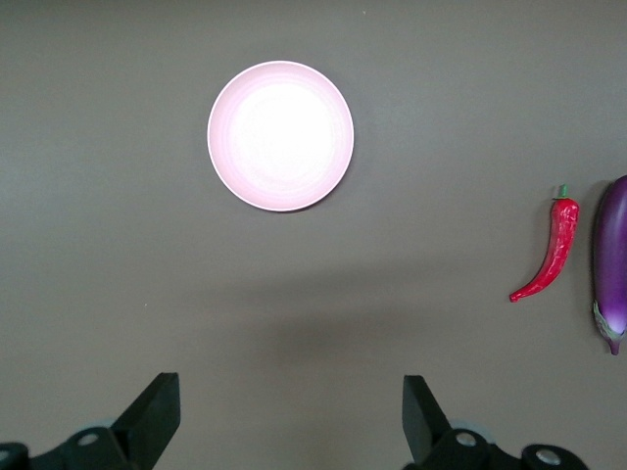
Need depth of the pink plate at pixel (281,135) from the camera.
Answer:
about 0.522 m
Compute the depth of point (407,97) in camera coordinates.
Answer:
about 0.518 m
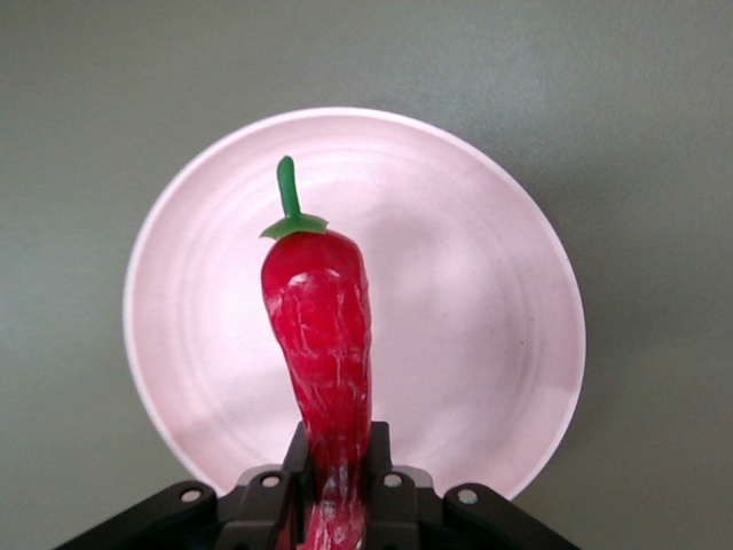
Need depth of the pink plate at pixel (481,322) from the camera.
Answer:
about 0.192 m
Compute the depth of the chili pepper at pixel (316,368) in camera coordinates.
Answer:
about 0.120 m
